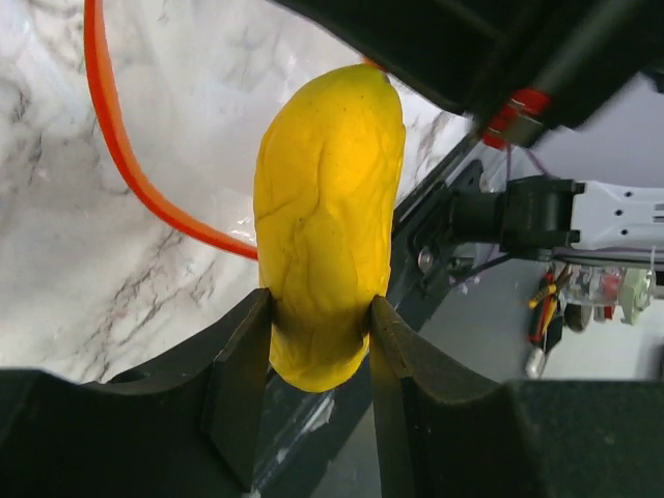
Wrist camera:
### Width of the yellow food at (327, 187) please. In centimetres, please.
Just about 4.4 centimetres.

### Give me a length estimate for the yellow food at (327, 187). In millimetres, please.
Approximately 111 millimetres.

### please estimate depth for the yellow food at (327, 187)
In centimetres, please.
It's about 11.5 centimetres away.

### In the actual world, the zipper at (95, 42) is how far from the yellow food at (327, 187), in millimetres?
I get 180 millimetres.

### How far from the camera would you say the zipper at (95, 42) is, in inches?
The camera is 8.2 inches from the zipper at (95, 42).

